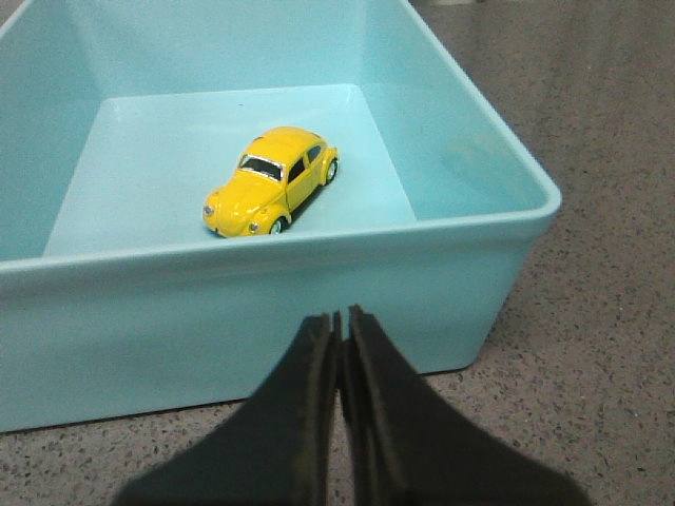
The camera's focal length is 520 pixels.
> Looking at this photo, what's the depth of the spot at (x=148, y=312)?
17.7 centimeters
> What depth does the camera see the spot at (x=536, y=237) at?
18.1 centimeters
> Which of the two, the spot at (x=11, y=28) or the spot at (x=408, y=399), is further from the camera?
the spot at (x=11, y=28)
> How much distance separates the camera from the spot at (x=54, y=460)?
21.3 centimeters
> Tell me how far into the scene the spot at (x=194, y=322) sits, measured from the camera.
18.5 centimeters
> Say the depth of the spot at (x=372, y=444).
7.8 centimeters
> In three-dimensional space, how far apart are the spot at (x=194, y=322) and the spot at (x=11, y=28)?
22.7 centimeters
